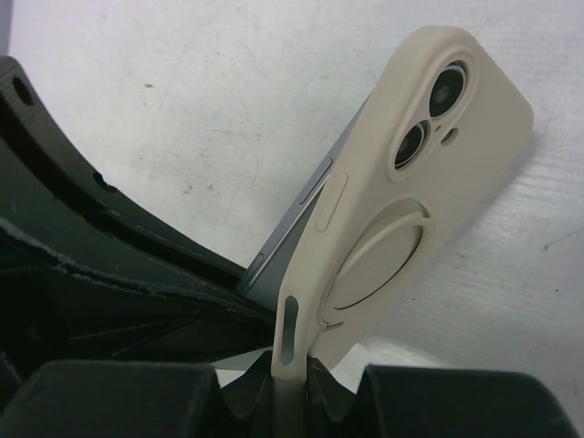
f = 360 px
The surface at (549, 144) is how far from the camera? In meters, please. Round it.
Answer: Approximately 0.14 m
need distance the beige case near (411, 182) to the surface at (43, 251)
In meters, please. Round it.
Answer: Approximately 0.10 m
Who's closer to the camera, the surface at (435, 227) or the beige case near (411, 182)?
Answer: The beige case near (411, 182)
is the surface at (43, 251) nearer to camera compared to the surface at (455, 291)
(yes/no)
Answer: Yes
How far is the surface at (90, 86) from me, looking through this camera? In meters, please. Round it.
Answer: Approximately 0.32 m
